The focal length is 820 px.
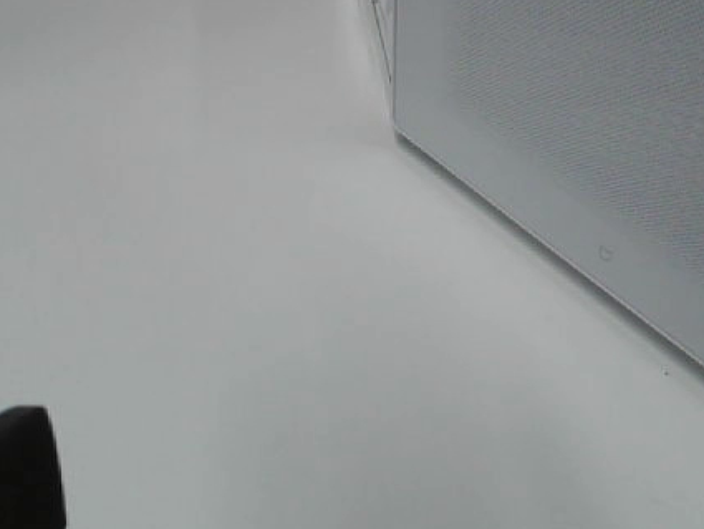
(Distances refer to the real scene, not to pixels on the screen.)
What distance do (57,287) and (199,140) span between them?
140mm

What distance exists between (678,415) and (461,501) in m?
0.12

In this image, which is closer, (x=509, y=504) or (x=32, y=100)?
(x=509, y=504)

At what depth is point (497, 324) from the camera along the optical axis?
17.74 inches

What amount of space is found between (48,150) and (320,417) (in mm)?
276

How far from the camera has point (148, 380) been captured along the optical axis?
0.43m

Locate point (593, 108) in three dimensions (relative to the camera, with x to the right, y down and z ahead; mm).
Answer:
(112, -72, 374)

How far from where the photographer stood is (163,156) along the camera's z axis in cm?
54.5

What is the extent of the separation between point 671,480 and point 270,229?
263mm

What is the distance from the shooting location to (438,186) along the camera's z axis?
521 mm

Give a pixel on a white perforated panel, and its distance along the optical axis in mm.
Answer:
(660, 138), 349 mm

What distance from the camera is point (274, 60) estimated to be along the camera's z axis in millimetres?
611

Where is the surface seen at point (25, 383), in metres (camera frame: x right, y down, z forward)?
(-0.168, 0.062, 0.436)

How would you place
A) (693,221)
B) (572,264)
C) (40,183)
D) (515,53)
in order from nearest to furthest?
1. (693,221)
2. (515,53)
3. (572,264)
4. (40,183)

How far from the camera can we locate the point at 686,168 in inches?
13.54

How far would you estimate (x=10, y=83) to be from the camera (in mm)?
600

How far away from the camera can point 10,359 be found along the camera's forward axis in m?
0.45

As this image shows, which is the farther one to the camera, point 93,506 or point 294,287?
point 294,287
